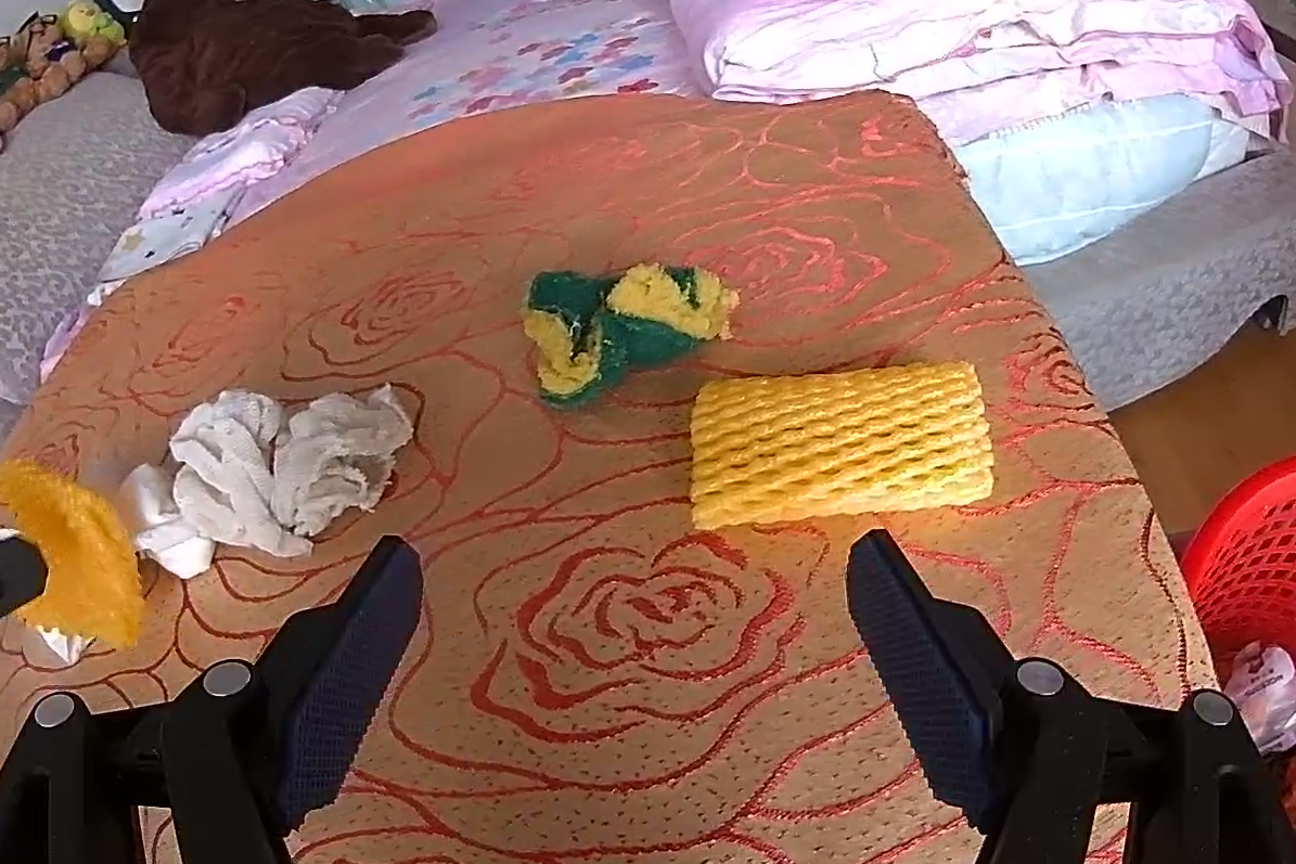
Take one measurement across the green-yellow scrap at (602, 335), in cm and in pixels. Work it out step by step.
Actual size ≈ 6.2 cm
Edges: (532, 342), (727, 324)
Size in the image = √((727 − 532)² + (342 − 324)²) = 196 px
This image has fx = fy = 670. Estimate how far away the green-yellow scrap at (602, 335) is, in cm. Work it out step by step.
Distance from the camera = focal length × actual size ÷ size in the image = 670 × 6.2 ÷ 196 = 21.2 cm
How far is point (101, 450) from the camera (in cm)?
27.6
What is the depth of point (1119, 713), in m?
0.062
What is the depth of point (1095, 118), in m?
0.590
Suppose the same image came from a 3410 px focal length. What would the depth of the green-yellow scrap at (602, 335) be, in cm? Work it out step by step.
Distance from the camera = focal length × actual size ÷ size in the image = 3410 × 6.2 ÷ 196 = 107.9 cm
